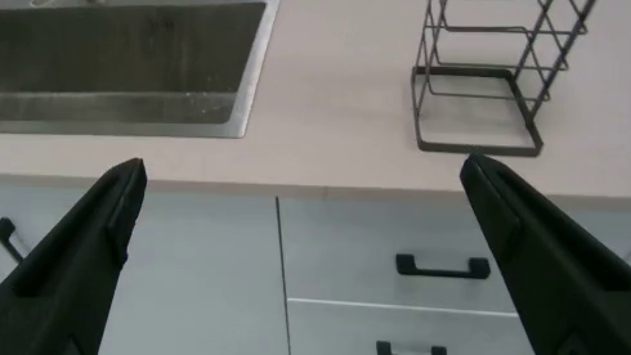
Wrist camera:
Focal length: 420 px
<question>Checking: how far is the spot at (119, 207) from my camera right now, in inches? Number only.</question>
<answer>4.0</answer>
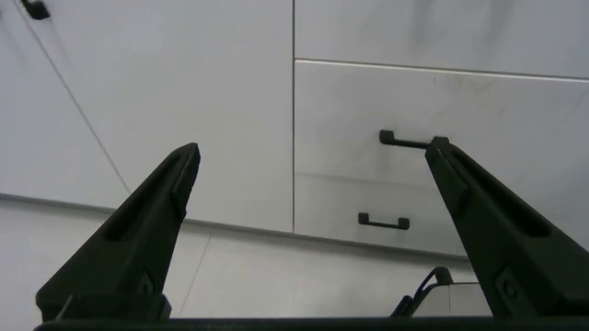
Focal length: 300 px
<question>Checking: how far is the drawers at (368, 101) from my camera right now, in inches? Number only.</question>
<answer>16.6</answer>
